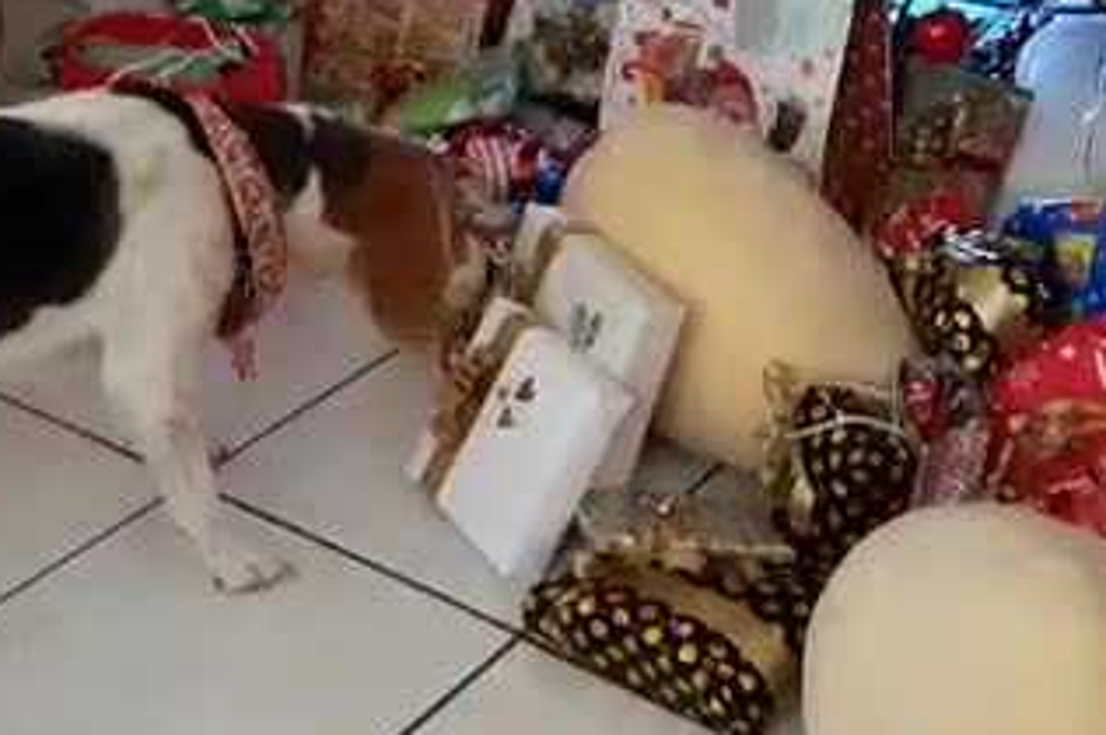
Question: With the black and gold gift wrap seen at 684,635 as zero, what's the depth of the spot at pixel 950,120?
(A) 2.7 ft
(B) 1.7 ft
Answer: B

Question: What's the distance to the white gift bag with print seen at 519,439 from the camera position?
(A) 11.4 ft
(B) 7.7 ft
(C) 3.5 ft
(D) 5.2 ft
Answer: B

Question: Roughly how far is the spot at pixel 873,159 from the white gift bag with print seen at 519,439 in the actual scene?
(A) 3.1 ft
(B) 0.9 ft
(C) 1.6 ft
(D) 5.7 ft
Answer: C

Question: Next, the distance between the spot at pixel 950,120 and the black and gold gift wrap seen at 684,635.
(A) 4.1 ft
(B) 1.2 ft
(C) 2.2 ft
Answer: C

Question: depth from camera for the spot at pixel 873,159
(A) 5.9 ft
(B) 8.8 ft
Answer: B

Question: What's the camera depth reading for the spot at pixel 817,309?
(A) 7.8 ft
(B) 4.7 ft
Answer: A

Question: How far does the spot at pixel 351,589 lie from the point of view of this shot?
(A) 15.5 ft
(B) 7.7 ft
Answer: B

